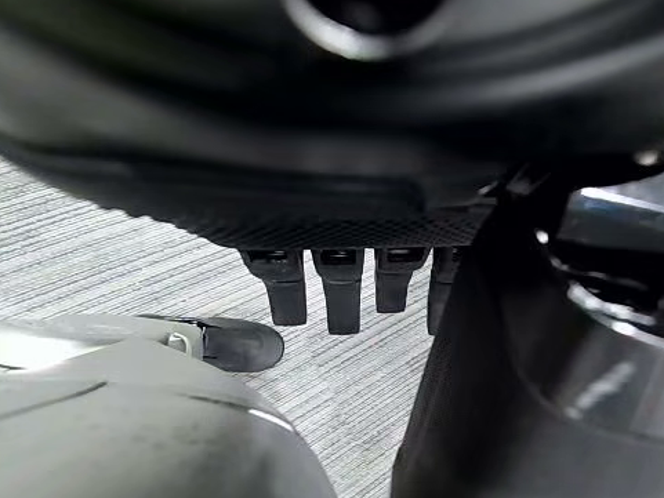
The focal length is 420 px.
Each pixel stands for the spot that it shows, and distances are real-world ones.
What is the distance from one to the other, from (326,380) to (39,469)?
0.50 m

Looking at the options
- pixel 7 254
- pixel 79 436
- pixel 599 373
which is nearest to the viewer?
pixel 599 373

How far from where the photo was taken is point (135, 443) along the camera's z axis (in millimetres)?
136

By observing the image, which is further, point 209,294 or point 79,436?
point 209,294

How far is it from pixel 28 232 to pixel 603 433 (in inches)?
24.44

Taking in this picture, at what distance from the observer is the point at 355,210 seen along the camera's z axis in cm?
7.1

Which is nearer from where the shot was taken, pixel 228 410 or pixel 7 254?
pixel 228 410

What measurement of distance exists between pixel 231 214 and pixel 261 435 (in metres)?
0.10

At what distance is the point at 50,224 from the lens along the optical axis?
542 millimetres

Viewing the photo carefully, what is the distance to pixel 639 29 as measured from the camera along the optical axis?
0.144ft

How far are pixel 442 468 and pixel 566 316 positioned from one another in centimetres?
3.4

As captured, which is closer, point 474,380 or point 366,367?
point 474,380

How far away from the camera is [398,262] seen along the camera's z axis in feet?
0.40

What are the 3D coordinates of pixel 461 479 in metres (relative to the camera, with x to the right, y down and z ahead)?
(0.021, 0.037, 0.061)

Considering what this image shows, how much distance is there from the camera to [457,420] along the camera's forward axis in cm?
6.3

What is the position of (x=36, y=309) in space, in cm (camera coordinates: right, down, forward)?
(-33.9, 7.3, 52.7)

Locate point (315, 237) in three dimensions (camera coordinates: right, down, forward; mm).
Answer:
(-3, -2, 89)

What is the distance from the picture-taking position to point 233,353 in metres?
0.54

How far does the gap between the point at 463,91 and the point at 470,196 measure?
20 mm

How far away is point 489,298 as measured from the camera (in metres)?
0.06

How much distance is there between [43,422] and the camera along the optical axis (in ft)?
0.48

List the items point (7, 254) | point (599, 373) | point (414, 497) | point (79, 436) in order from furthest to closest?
point (7, 254)
point (79, 436)
point (414, 497)
point (599, 373)

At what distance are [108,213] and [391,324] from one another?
40.5 cm
